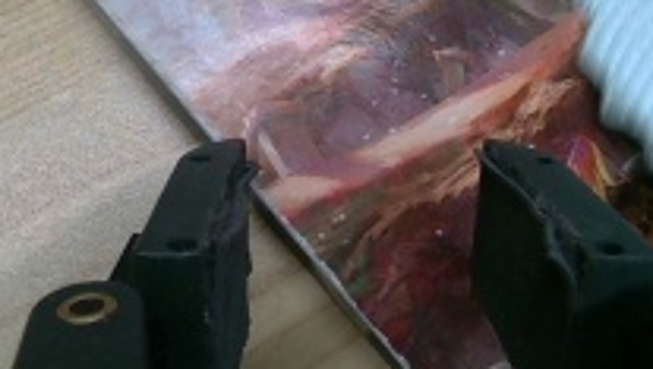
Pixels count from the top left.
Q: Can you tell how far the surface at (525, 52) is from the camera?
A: roughly 13.1 cm
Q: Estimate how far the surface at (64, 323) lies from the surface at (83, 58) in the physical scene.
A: roughly 6.4 cm
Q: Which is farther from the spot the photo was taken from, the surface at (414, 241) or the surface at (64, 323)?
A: the surface at (414, 241)
